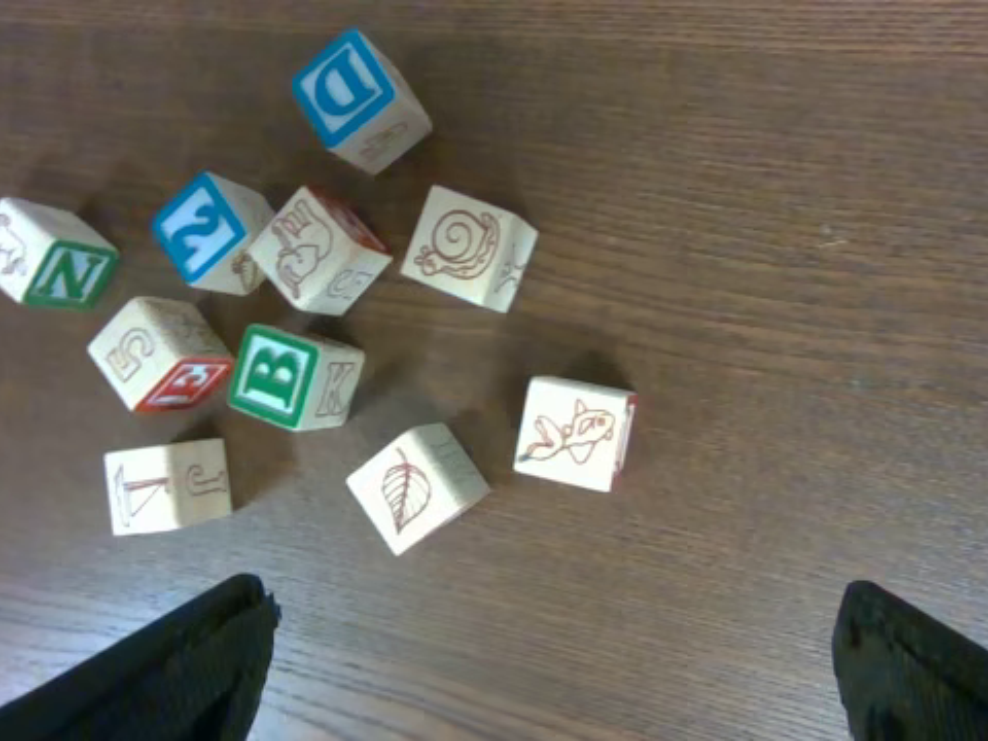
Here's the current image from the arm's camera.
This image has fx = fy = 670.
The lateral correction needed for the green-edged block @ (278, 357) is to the left.
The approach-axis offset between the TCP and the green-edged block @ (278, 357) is 134 mm.
